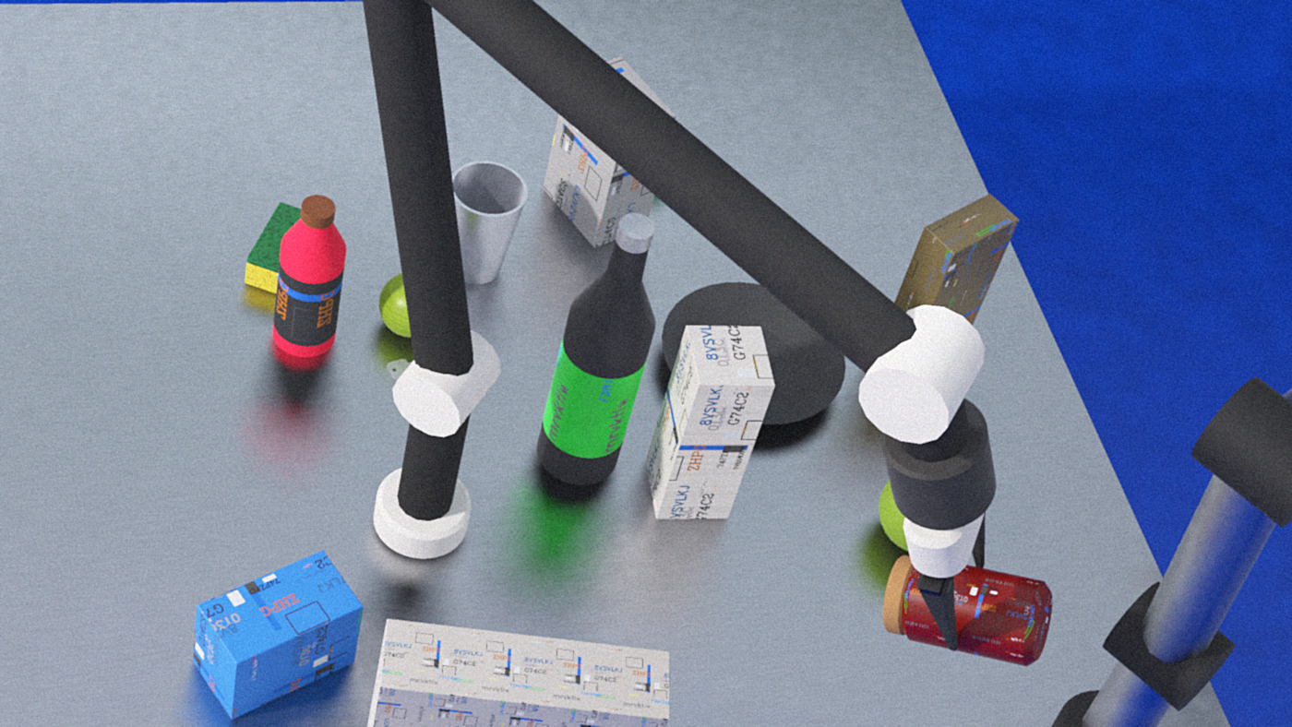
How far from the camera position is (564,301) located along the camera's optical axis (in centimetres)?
221.1

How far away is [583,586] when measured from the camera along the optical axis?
198.9cm

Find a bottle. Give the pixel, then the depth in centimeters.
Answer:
[600,363], 193.9 centimeters

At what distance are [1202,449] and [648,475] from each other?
64.6 centimetres

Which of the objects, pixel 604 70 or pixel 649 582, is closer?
pixel 604 70

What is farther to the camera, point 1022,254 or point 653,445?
point 1022,254

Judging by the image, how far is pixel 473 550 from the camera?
6.537 feet

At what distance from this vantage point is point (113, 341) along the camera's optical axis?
6.793 feet

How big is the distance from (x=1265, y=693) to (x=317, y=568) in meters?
1.452

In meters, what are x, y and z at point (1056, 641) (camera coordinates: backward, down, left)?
(-2.048, 0.252, -0.372)

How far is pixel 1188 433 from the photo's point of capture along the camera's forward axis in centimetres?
309.9

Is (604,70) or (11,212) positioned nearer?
(604,70)

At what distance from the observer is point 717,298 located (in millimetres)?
2228

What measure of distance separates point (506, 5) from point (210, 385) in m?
0.662

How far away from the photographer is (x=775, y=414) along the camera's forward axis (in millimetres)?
2147

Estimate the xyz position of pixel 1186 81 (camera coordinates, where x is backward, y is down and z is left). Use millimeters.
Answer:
(-3614, -451, -865)

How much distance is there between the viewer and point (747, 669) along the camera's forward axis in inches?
77.33

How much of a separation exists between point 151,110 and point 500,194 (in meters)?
0.380
